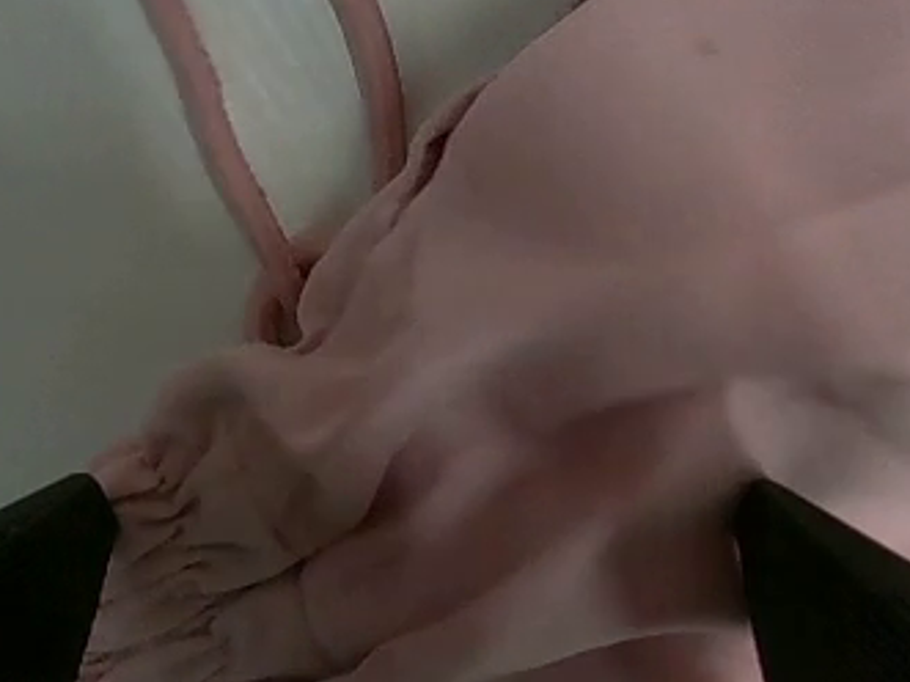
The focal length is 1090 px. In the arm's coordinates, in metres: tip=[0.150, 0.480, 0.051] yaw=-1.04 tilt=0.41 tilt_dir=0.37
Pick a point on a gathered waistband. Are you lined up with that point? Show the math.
Gathered waistband: at (273, 584)
Spot straight below the gripper: (421, 503)
Offset right in the picture ≈ -0.019 m
Offset up in the picture ≈ -0.007 m
Picture right, in the arm's axes = (cos(yaw), sin(yaw)) = (cos(-1.04), sin(-1.04)) = (0.506, -0.862)
Picture up, in the arm's axes = (-sin(yaw), cos(yaw)) = (0.862, 0.506)
Move = offset right · picture right + offset up · picture up = -0.019 · (0.506, -0.862) + (-0.007) · (0.862, 0.506) = (-0.016, 0.013) m
Target = tip + move = (0.150, 0.480) + (-0.016, 0.013) = (0.134, 0.493) m
Length of the move = √((-0.016)² + 0.013²) = 0.021 m
Lined up (within 0.02 m)? 0.021 ≥ 0.02, so no
